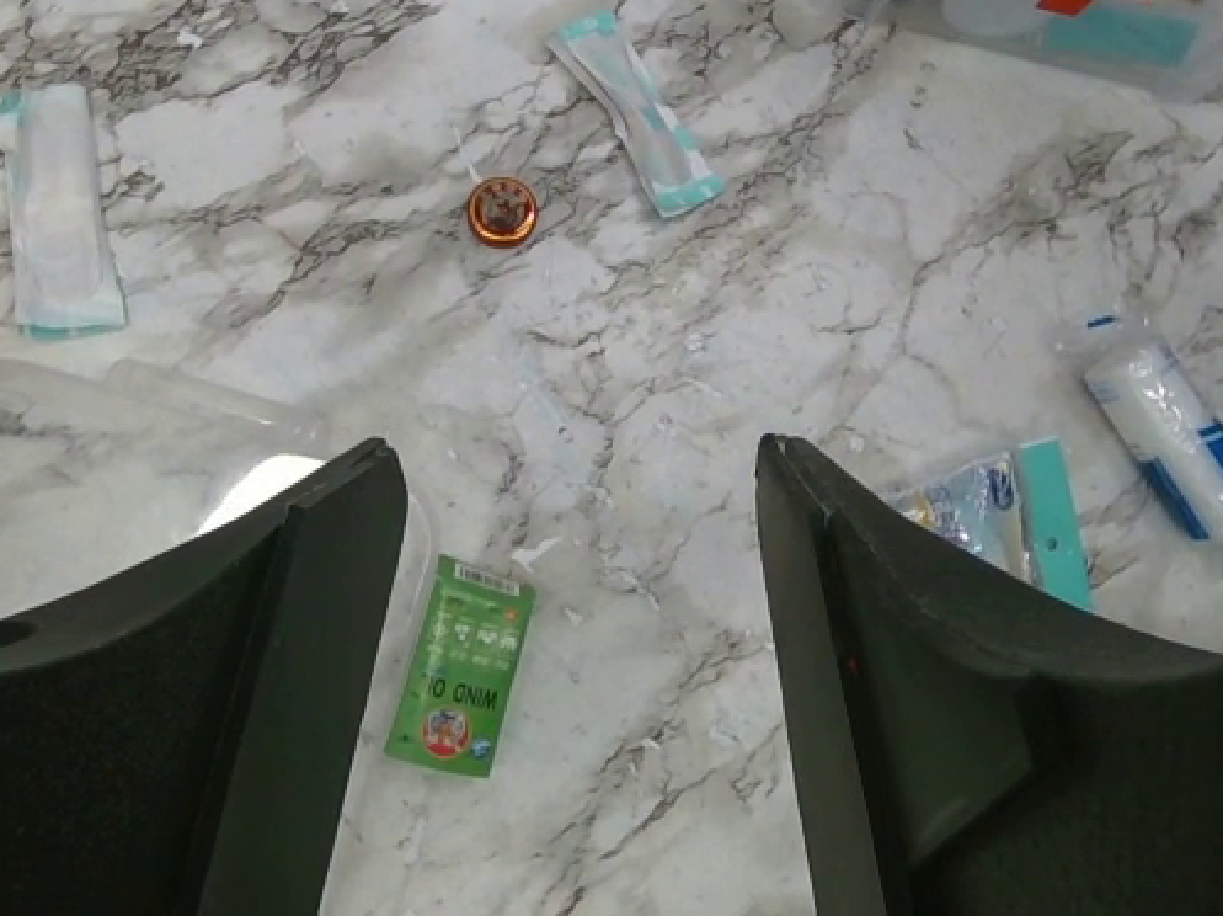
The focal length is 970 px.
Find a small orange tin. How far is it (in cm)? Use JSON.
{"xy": [500, 210], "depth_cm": 35.3}
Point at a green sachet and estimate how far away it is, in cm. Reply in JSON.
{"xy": [461, 666], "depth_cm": 30.2}
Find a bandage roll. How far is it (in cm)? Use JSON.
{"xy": [1172, 432], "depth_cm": 36.7}
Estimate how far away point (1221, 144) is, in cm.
44.0
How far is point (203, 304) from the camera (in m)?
0.33
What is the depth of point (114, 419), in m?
0.32
